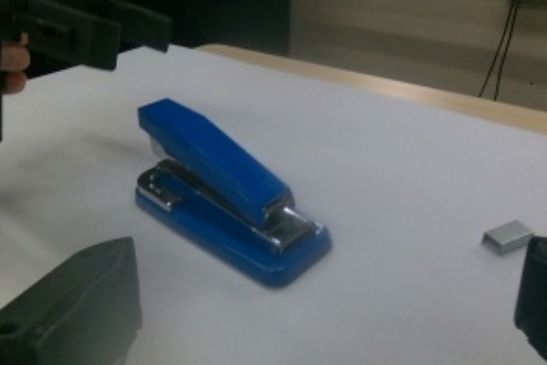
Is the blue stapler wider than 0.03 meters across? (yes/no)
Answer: yes
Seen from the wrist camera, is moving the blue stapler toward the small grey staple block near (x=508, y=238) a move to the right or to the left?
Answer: right
